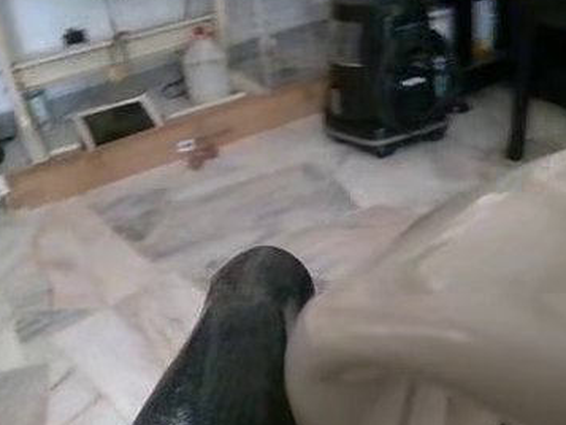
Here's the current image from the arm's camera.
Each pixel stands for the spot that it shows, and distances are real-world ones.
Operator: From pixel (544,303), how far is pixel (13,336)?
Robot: The 3D distance between pixel (544,303) and pixel (13,336) comes to 137.6 centimeters.
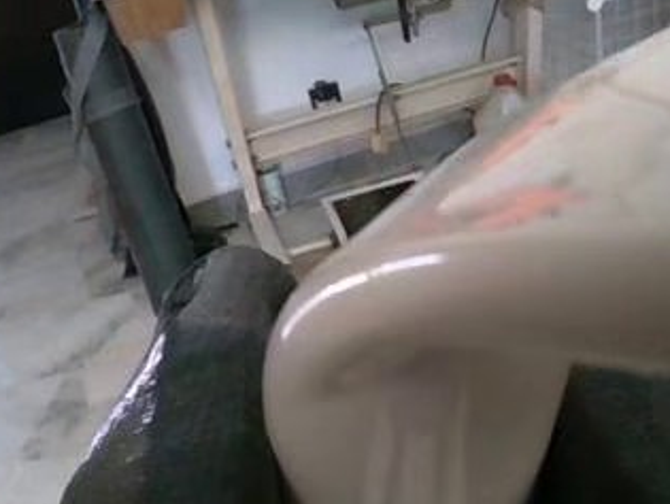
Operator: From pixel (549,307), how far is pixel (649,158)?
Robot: The 3D distance between pixel (549,307) and pixel (649,158) comes to 1.3 centimeters.
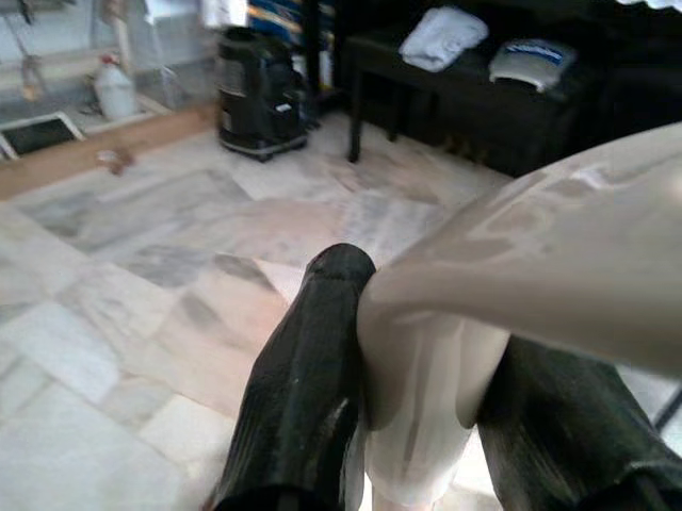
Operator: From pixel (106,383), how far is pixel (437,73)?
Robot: The 3D distance between pixel (106,383) and pixel (437,73) comes to 116.0 centimeters.
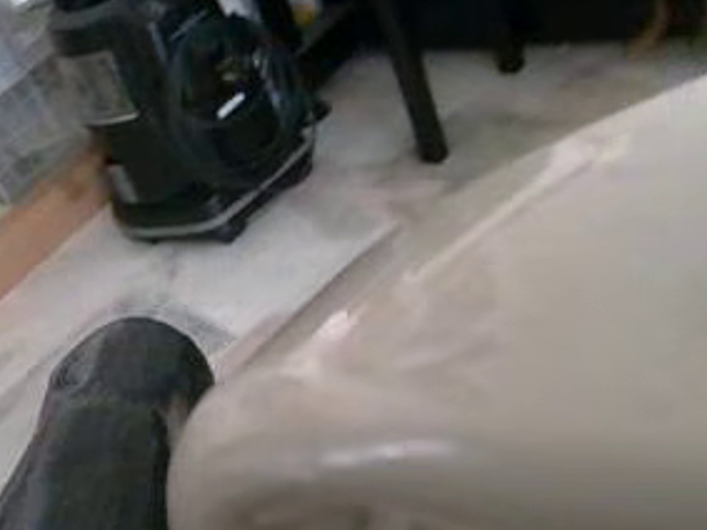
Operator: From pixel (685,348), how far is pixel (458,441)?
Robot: The 3D distance between pixel (685,348) and pixel (458,441) comes to 1.5 centimeters.
